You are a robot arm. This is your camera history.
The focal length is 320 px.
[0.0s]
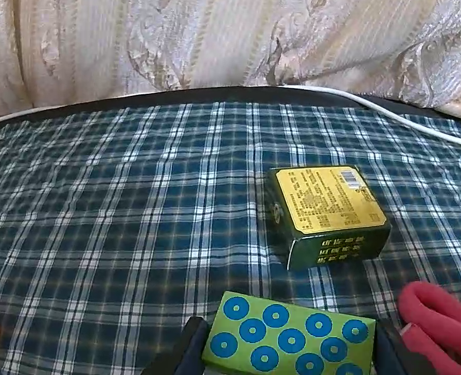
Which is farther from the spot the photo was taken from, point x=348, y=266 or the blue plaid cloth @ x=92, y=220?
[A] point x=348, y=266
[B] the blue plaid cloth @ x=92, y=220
[B]
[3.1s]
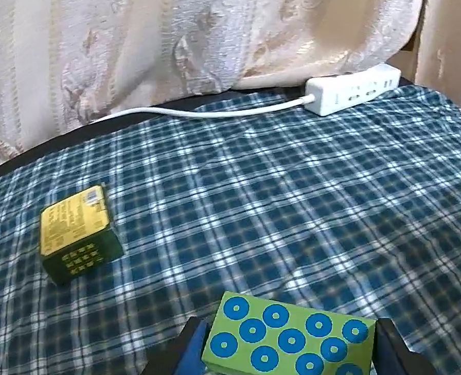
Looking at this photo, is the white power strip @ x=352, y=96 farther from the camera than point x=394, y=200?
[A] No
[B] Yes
[B]
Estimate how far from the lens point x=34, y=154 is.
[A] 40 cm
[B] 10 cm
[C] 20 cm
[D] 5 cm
[A]
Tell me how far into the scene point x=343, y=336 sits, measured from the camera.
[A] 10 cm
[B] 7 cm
[A]
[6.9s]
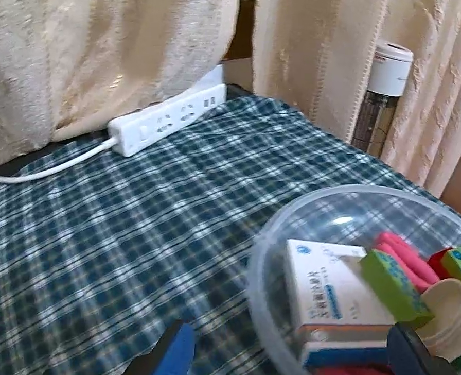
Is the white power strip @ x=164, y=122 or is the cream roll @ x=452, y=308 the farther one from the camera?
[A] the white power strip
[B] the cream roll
[A]
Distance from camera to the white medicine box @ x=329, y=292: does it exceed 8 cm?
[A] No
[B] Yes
[B]
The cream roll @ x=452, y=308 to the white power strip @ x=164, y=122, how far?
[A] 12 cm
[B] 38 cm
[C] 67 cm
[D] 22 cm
[B]
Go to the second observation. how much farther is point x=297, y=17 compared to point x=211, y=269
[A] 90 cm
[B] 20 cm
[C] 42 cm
[B]
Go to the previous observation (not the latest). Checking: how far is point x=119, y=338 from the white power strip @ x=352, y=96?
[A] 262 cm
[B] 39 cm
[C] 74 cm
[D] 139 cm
[B]
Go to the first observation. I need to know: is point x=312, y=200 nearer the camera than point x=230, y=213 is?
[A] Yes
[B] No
[A]
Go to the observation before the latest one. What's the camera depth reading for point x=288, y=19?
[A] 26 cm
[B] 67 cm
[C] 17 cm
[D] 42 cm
[D]
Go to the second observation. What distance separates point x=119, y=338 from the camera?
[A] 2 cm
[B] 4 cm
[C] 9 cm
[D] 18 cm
[D]
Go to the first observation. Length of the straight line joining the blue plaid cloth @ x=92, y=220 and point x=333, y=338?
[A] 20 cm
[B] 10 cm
[A]
